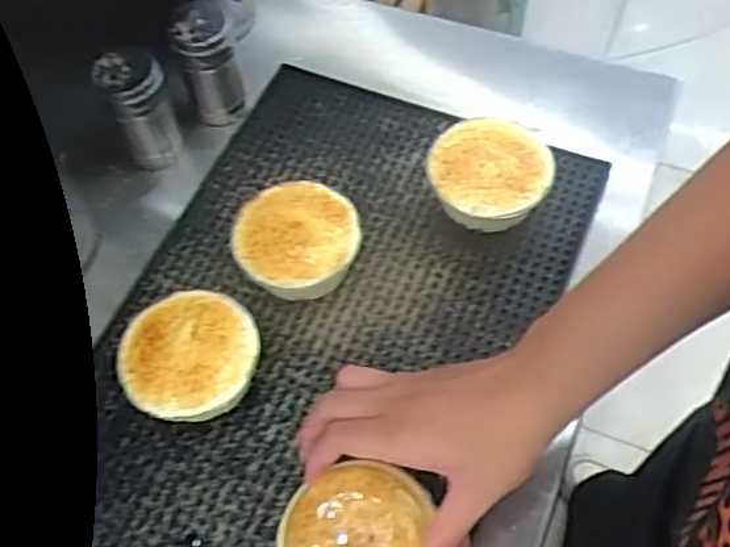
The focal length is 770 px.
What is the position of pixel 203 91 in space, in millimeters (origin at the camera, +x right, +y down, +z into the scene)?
(-137, -154, 651)

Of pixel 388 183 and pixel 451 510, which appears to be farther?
pixel 388 183

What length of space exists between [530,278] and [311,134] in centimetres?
22.2

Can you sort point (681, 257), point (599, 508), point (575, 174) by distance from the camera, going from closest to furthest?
1. point (681, 257)
2. point (575, 174)
3. point (599, 508)

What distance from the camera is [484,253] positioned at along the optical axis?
22.88 inches

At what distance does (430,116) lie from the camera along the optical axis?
0.651 metres

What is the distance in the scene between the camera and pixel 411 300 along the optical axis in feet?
1.863

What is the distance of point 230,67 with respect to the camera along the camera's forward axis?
2.044 ft

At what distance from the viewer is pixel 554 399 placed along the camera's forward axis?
385 millimetres

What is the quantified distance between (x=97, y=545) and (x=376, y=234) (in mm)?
291

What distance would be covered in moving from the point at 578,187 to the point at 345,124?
19.9 cm

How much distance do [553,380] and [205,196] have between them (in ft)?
1.133

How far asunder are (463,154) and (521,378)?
22.0cm

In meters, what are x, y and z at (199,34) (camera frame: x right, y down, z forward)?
(-0.128, -0.184, 0.593)

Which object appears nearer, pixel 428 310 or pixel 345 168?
pixel 428 310

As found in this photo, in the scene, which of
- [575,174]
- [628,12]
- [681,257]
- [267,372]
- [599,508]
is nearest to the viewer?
[681,257]

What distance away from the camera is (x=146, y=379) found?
491 millimetres

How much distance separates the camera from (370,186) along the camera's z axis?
24.43 inches

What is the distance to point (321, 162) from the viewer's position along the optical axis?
2.088ft

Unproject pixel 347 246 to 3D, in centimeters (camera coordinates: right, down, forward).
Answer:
(-1.2, -1.9, 53.1)

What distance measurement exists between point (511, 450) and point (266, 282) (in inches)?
8.42

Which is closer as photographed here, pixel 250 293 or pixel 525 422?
pixel 525 422

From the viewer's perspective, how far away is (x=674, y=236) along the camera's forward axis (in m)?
0.374
